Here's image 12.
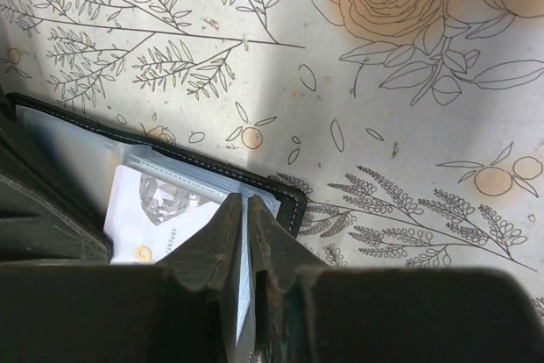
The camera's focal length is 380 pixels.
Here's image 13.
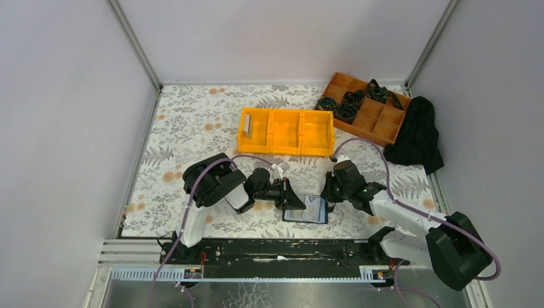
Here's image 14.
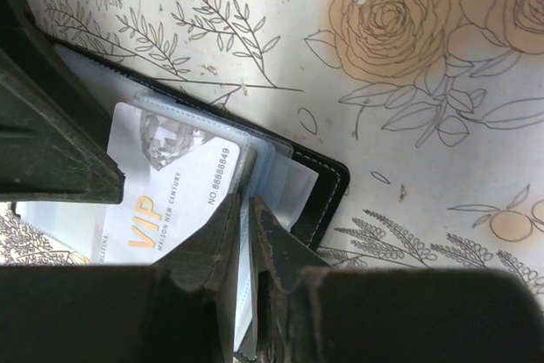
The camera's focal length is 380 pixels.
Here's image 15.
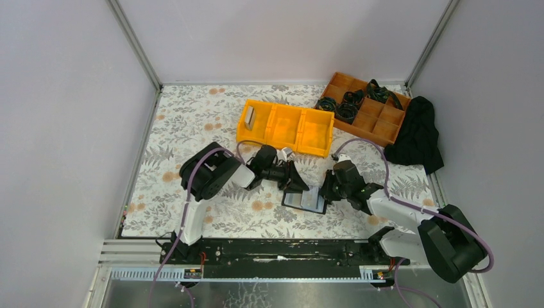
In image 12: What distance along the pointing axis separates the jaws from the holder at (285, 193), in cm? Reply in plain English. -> The forward distance from the fingertips along the tool axis to the holder at (285, 193) is 0.8 centimeters.
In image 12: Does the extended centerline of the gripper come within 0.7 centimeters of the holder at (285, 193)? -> No.
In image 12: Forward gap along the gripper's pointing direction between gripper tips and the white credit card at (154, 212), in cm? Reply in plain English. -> The gripper's remaining advance to be level with the white credit card at (154, 212) is 0.7 centimeters.
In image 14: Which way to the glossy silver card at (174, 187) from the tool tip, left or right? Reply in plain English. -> Relative to the end effector, the glossy silver card at (174, 187) falls on the left.
